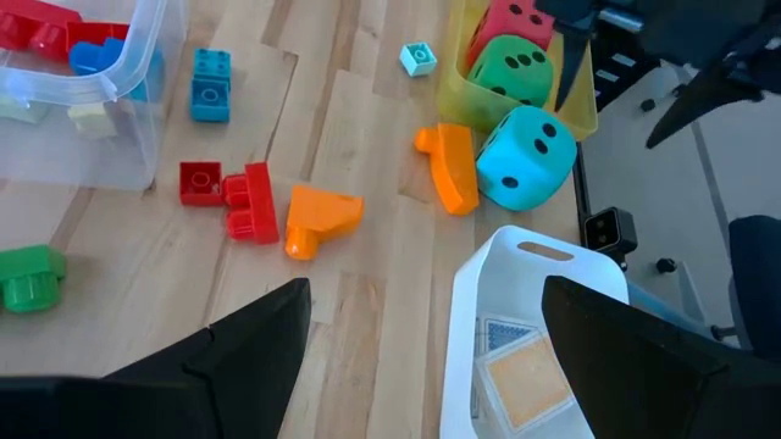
Report x, y, z in inches for the green die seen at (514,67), relative to the camera, with axes x right, y forward, z up.
Answer: (5.2, 16.9, 6.7)
